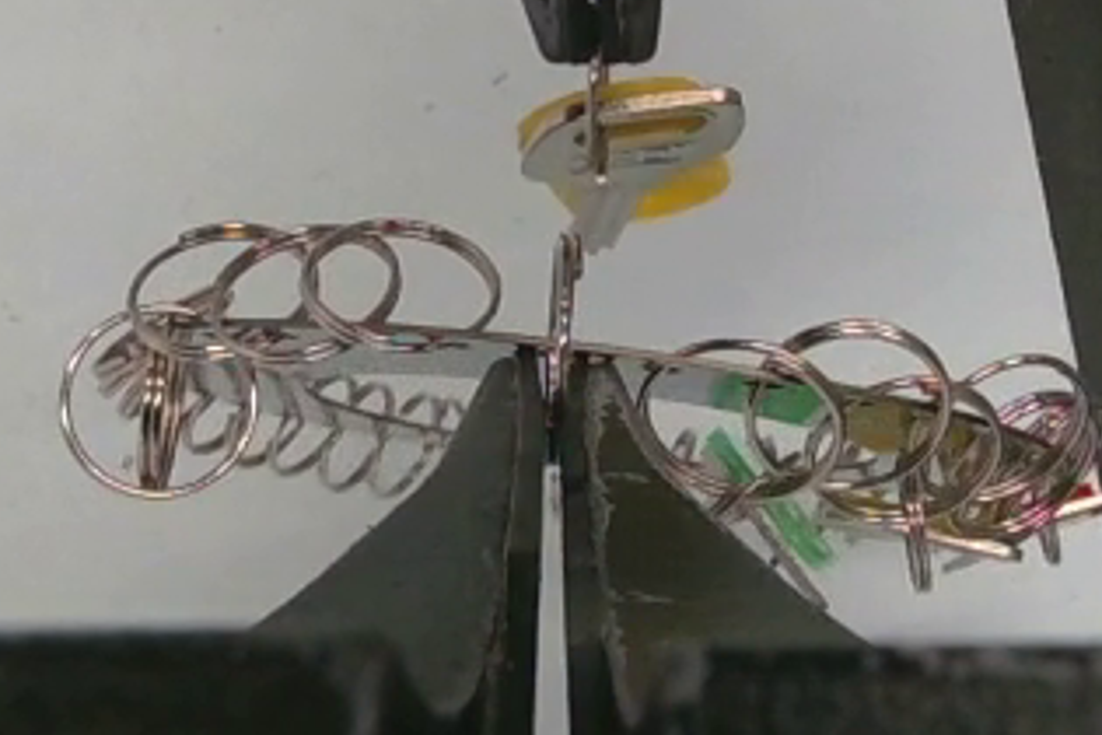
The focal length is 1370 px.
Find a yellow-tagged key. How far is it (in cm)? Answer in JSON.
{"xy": [673, 131], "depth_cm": 15.0}
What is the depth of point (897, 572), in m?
0.327
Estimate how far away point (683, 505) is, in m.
0.100
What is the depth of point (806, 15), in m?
0.366
